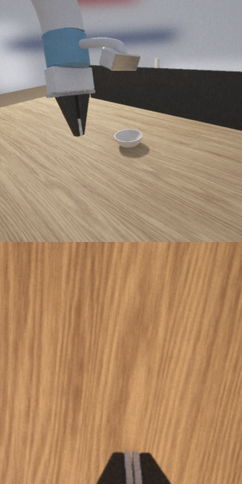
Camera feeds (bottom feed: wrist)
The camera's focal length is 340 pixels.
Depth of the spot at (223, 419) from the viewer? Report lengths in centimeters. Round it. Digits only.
30

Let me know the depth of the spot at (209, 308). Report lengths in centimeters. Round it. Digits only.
27

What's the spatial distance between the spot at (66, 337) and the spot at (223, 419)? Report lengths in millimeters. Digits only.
153

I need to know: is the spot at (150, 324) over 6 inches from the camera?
yes

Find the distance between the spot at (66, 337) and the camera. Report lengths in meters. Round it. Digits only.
0.25

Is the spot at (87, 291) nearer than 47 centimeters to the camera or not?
yes

